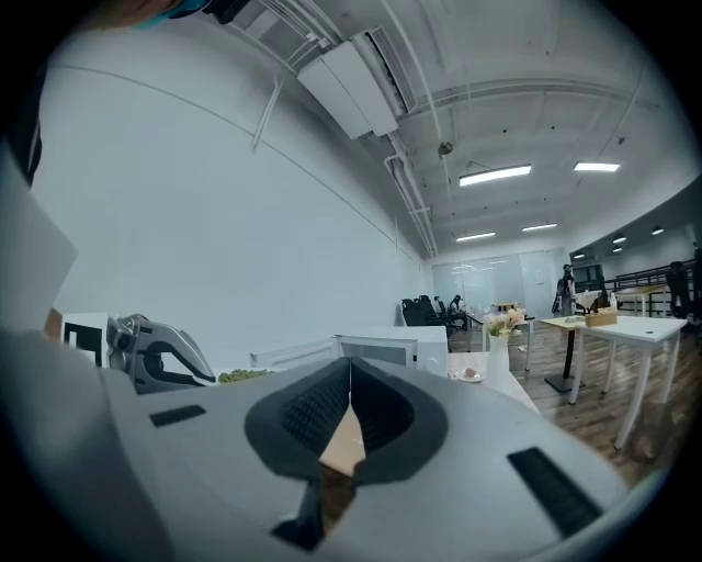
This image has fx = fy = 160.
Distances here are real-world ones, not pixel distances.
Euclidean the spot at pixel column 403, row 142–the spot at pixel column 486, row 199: 3.52 metres
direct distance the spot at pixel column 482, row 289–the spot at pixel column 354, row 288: 4.95 metres
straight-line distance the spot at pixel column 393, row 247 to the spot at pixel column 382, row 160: 1.46 metres
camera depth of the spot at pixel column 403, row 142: 1.75 metres
